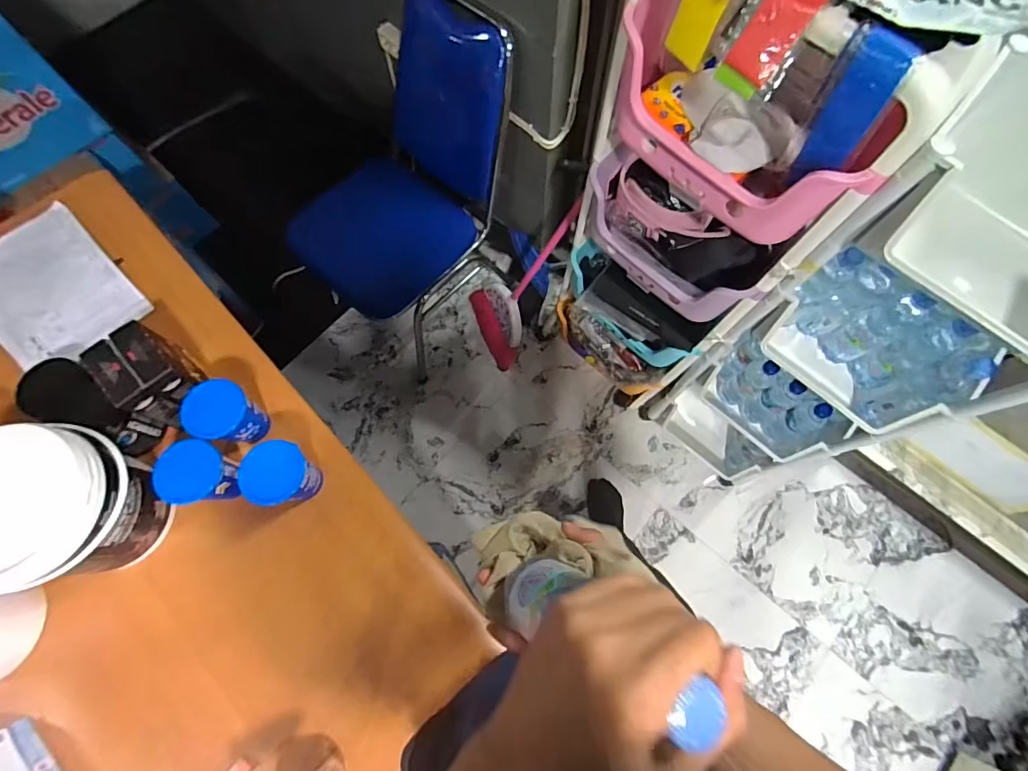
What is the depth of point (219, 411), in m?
0.747
